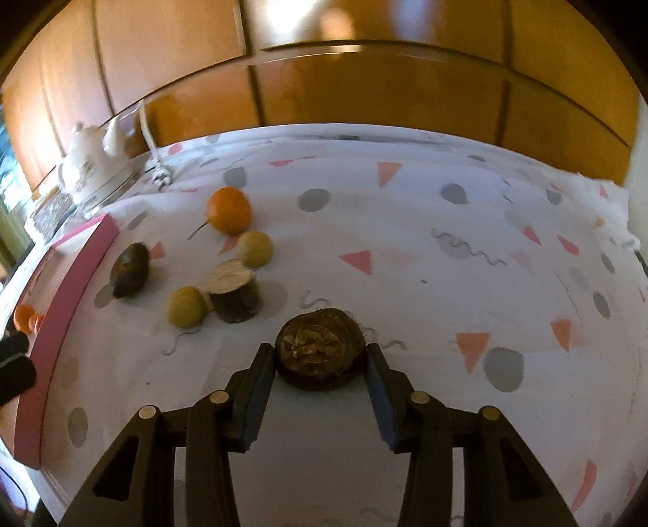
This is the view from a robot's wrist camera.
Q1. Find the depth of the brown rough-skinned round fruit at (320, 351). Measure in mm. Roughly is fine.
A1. ~105 millimetres

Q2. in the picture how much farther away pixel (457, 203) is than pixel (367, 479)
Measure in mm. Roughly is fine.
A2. ~121 millimetres

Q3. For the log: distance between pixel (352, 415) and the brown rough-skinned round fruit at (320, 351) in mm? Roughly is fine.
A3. ~37 millimetres

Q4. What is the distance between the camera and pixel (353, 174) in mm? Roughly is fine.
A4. ~226 millimetres

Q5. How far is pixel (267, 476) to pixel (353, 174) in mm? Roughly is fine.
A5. ~246 millimetres

